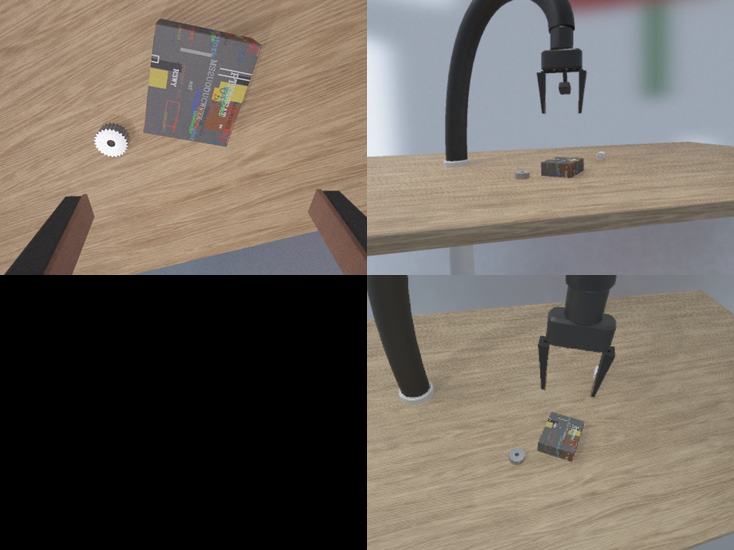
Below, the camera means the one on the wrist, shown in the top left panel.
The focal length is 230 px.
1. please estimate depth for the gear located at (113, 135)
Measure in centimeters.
26.9 cm
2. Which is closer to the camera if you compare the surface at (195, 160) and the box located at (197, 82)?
the box located at (197, 82)
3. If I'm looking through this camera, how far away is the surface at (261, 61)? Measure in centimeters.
23.7 cm
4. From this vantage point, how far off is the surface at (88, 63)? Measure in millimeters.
241 mm
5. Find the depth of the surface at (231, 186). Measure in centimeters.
33.1 cm
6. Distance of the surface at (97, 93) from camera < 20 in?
yes
